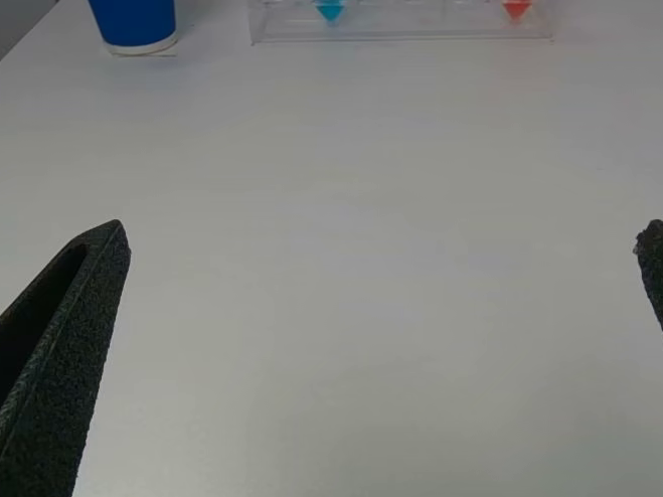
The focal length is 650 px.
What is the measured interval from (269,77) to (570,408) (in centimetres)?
32.1

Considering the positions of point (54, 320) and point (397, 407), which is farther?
point (397, 407)

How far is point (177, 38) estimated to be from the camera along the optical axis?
1.755 feet

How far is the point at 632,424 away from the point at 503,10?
37.2 cm

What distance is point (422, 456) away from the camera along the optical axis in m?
0.234

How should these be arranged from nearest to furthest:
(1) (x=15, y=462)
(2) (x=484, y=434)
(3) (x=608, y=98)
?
(1) (x=15, y=462) → (2) (x=484, y=434) → (3) (x=608, y=98)

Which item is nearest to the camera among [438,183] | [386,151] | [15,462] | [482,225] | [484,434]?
[15,462]

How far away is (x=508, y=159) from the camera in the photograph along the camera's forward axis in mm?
382

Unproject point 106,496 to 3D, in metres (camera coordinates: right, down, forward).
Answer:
(-0.079, 0.087, 0.226)

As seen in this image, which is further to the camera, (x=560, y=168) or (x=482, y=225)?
(x=560, y=168)

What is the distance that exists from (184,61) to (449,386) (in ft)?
1.151

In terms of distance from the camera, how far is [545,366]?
0.865 feet

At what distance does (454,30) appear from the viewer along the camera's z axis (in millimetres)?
517

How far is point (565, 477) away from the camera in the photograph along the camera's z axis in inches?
8.88

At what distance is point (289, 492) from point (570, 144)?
0.274 meters

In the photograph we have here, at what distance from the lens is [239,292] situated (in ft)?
0.992

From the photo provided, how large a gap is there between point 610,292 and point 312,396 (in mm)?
146

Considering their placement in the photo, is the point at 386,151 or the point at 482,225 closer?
the point at 482,225

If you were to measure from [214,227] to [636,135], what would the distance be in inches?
10.30

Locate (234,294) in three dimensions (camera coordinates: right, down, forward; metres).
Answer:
(-0.045, 0.021, 0.301)

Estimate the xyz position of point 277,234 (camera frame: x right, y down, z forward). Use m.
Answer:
(-0.028, -0.007, 0.333)

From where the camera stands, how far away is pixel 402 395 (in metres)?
0.255

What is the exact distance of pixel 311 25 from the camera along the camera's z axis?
0.526m
